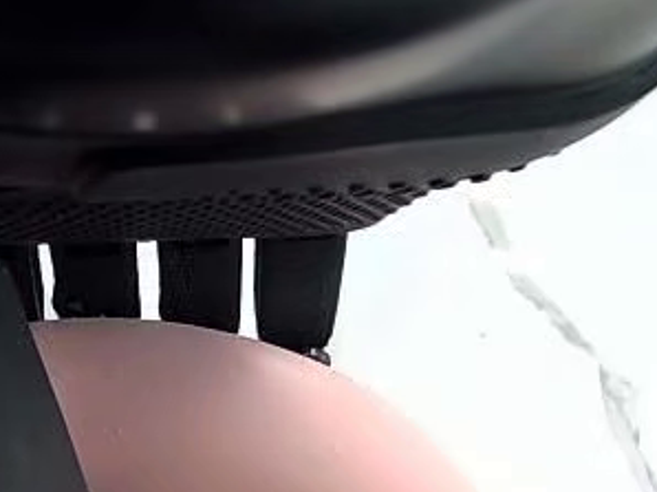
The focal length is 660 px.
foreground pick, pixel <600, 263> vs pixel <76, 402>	Pixel <76, 402>.
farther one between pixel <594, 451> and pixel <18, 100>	Pixel <594, 451>.
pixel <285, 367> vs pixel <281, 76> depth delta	53 millimeters.
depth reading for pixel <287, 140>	66 millimeters.
